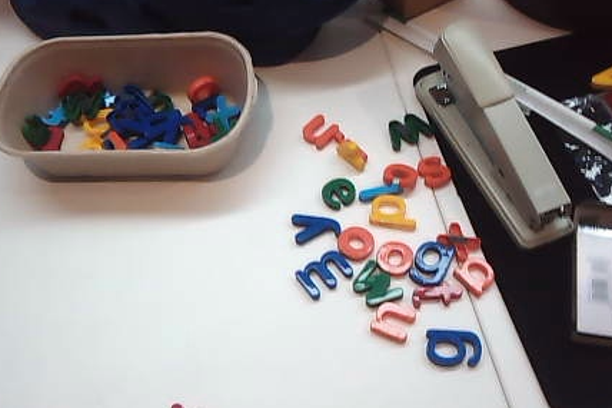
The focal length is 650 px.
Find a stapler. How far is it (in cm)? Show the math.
Position in the image: (468, 99)
Edge pixels: (436, 43), (553, 240)
Size in the image = sqrt((553 - 436)**2 + (240 - 43)**2) = 229 px
Real size ~ 15.3 cm
Distance = focal length * real size / size in the image = 650 * 15.3 / 229 = 43.4 cm
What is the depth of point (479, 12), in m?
0.538
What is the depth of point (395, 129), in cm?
47.9
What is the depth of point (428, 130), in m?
0.477
